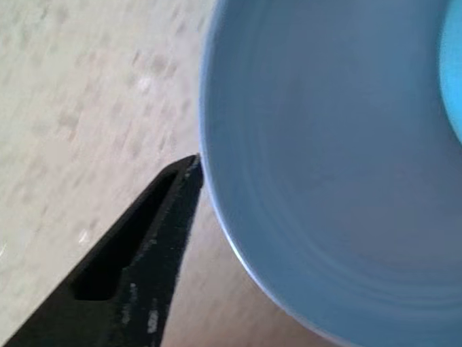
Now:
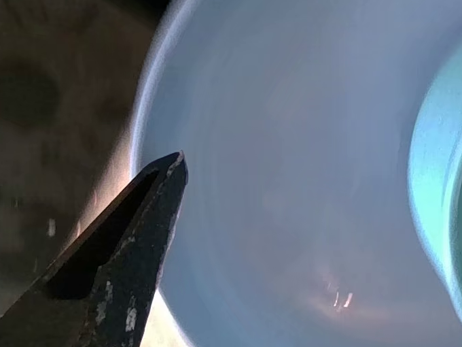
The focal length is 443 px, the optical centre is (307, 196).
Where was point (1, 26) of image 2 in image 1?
out of view
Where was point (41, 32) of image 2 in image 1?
out of view
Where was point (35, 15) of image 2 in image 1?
out of view
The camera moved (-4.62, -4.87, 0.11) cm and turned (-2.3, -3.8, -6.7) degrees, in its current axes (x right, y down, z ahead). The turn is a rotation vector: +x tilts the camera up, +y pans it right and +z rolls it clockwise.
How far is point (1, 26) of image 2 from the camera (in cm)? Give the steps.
Match in image 1: out of view, so can't triangulate
Depth by eye ≈ 15.7 cm
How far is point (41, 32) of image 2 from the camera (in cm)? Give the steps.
Match in image 1: out of view, so can't triangulate
Depth by eye ≈ 15.9 cm
